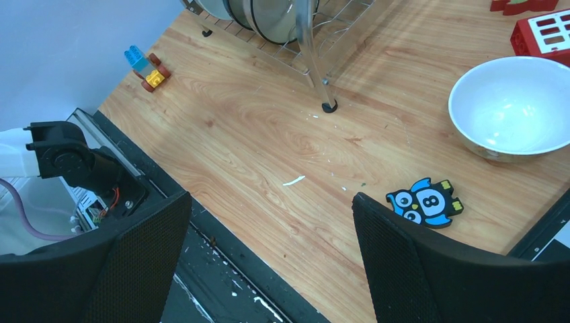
**Question:** Could you tell me how far apart the spot at pixel (184, 295) and the spot at pixel (253, 311) really are (cm)?
**Answer:** approx. 10.6 cm

**Question:** Out of the spot at pixel (394, 251) and the spot at pixel (253, 311), which is closer in?
**Answer:** the spot at pixel (394, 251)

**Question:** Let me know whether the spot at pixel (336, 179) is farther from the camera than 20 cm.
**Answer:** yes

**Question:** How far is the spot at pixel (322, 153) to the spot at pixel (336, 179) (cm)?
**Answer:** approx. 4.5 cm

**Question:** How far from the camera would you say the spot at pixel (322, 153) is (cm)?
**Answer:** approx. 40.9 cm

**Question:** I need the actual distance from the spot at pixel (394, 251) to the spot at pixel (400, 157), not the on-screen one. Use cm.
**Answer:** approx. 29.6 cm

**Question:** Give me the depth of the spot at pixel (400, 157). Use cm.
**Answer:** approx. 36.5 cm

**Question:** What distance separates the spot at pixel (184, 295) from the camera (cm)?
**Answer:** approx. 39.3 cm

